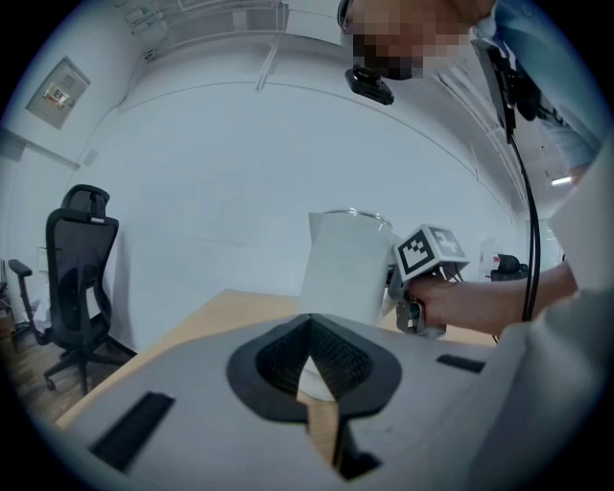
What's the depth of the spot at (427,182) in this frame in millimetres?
813 mm.
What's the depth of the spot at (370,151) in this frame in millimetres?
732 mm.
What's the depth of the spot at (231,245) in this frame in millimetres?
614 mm.
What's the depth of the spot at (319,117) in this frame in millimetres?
678 mm.
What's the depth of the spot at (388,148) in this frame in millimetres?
755 mm.
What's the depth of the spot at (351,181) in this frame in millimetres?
709 mm.
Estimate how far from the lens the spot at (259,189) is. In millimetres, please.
633 mm.
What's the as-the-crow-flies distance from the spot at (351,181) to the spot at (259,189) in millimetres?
468 mm.
